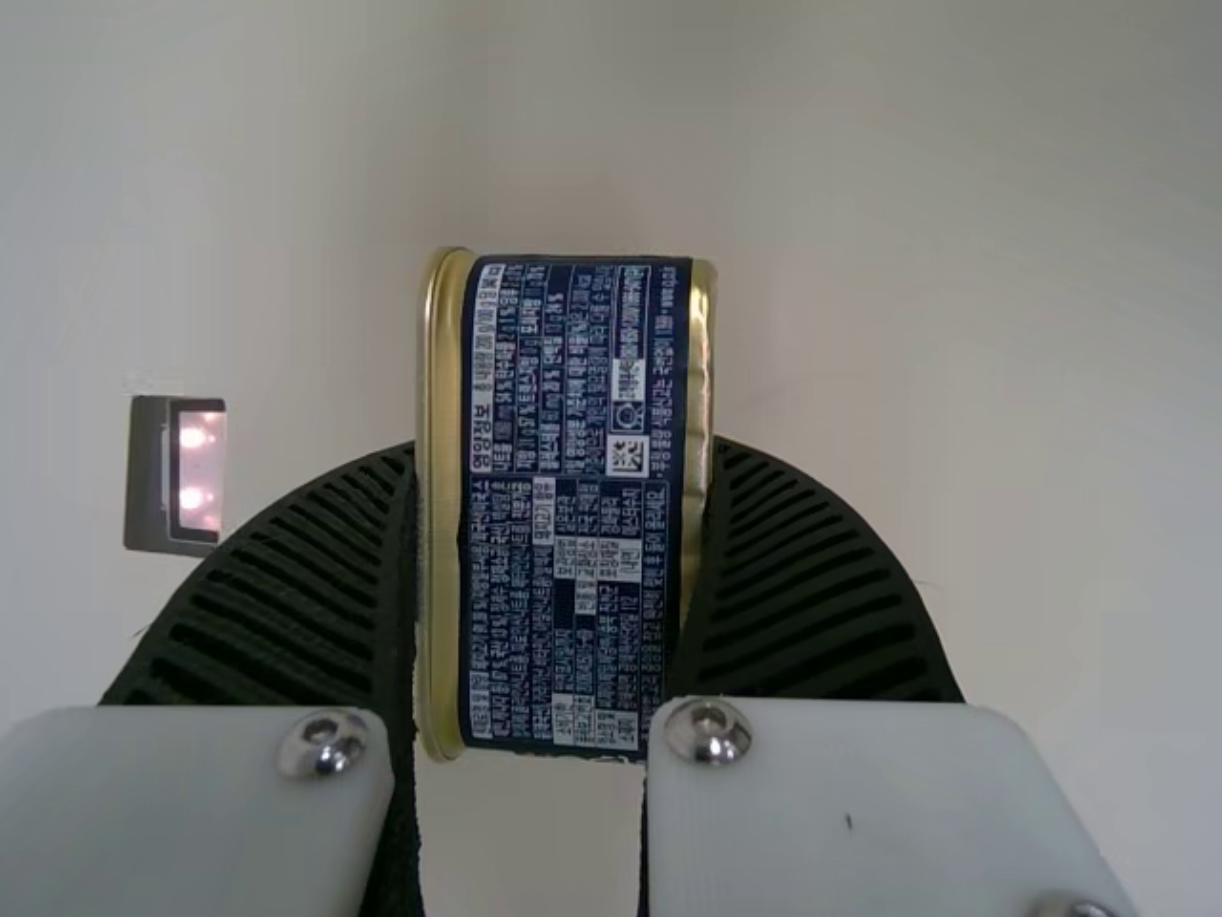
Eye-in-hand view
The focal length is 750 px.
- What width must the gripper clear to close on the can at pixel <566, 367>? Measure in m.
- Around 0.045 metres.
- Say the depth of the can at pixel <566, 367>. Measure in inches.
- Around 4.6 inches.
